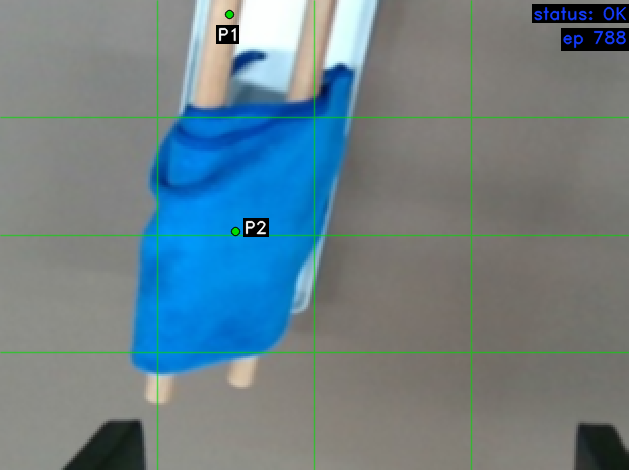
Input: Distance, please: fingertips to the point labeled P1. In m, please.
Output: 0.225 metres away.
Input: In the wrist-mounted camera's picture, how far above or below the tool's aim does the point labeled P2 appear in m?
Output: 0.025 metres up in the wrist view.
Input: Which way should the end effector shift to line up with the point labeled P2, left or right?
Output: Hmm, left.
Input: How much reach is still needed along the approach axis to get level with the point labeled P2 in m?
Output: Approximately 0.201 metres.
